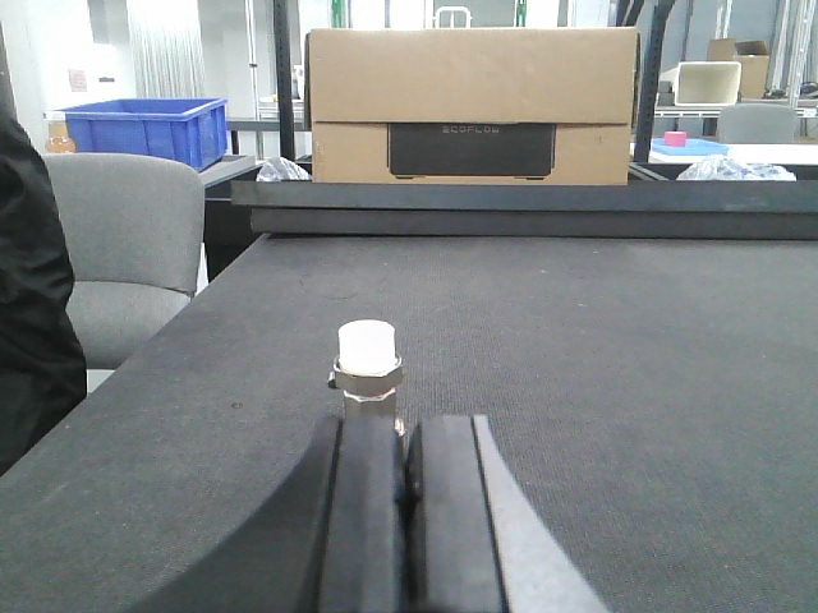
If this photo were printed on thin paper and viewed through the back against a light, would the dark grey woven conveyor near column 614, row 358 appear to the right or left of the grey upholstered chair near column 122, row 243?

left

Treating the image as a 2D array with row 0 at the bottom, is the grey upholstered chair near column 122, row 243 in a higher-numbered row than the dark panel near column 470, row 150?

no

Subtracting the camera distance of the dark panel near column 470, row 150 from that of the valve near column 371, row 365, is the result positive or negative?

negative

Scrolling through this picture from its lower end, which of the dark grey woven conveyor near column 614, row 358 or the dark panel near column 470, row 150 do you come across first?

the dark grey woven conveyor

